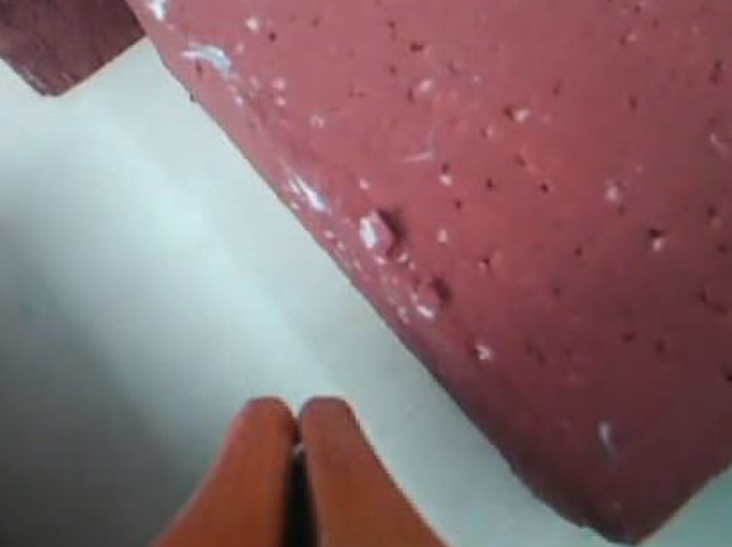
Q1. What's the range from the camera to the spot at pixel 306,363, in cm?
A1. Somewhere near 16.3 centimetres.

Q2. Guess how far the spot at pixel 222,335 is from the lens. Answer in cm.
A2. It's about 16.5 centimetres away.

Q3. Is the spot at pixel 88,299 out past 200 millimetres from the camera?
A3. no

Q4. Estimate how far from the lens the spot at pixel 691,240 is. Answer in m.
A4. About 0.111 metres from the camera.

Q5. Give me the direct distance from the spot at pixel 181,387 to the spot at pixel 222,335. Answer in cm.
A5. It's about 1.2 centimetres.

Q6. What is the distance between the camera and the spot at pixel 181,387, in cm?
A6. 16.3 centimetres or so.

